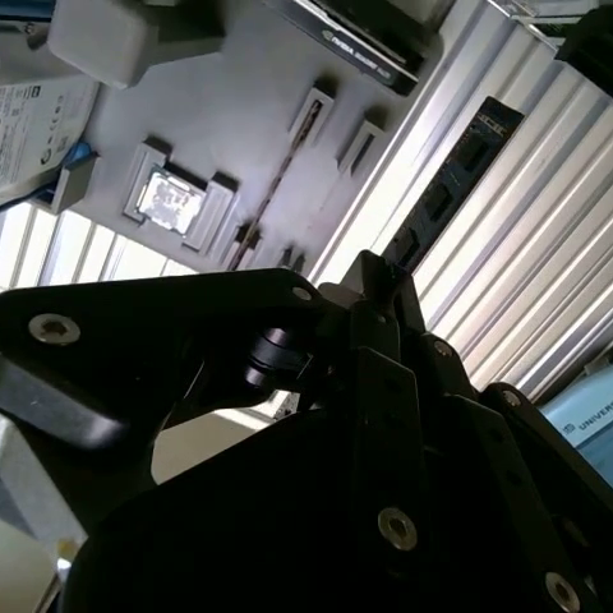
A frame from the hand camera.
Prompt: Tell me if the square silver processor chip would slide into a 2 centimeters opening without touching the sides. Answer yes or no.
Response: no

